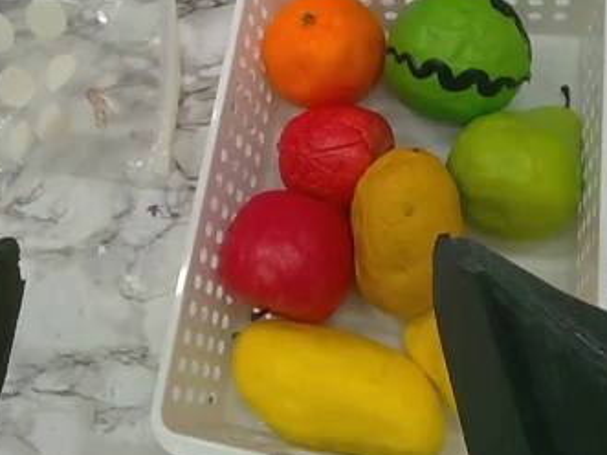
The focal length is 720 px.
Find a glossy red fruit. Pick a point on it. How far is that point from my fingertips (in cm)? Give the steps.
Where the fingertips would meet: pixel (228, 257), depth ≈ 14.9 cm
Glossy red fruit: pixel (285, 257), depth ≈ 38.2 cm
Forward = object depth − fingertip depth = 38.2 − 14.9 = 23.3 cm
Right of the fingertips ≈ 2.1 cm
Down from the fingertips ≈ 3.1 cm
Straight-line distance = √(forward² + right² + down²) = √(23.3² + 2.1² + 3.1²) = 23.6 cm
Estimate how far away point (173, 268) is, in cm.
47.8
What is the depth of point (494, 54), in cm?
38.3
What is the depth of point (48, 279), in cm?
50.4
